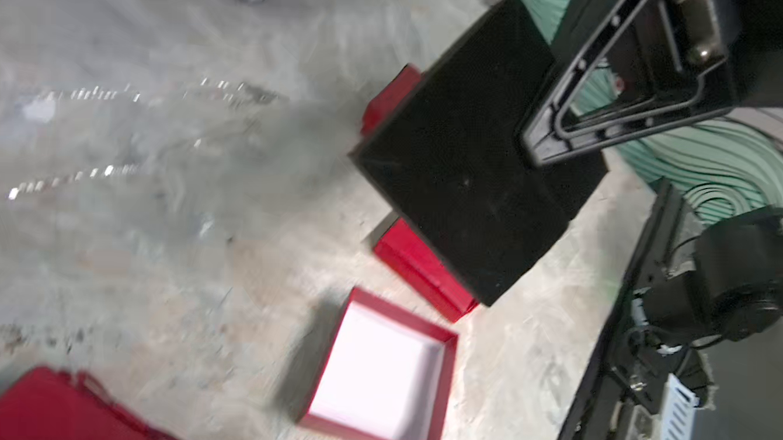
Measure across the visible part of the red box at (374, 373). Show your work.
Actual size ≈ 8.6 cm
Edge pixels: (327, 355), (447, 402)
Apparent size = √((447 - 327)² + (402 - 355)²) = 129 px
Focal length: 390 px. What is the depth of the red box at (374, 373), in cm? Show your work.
Depth = focal length × actual size / apparent size = 390 × 8.6 / 129 = 26.0 cm
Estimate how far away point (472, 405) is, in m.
0.291
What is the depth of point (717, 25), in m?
0.140
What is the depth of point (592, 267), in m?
0.435
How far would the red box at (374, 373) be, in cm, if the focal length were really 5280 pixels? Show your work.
Depth = focal length × actual size / apparent size = 5280 × 8.6 / 129 = 352.0 cm
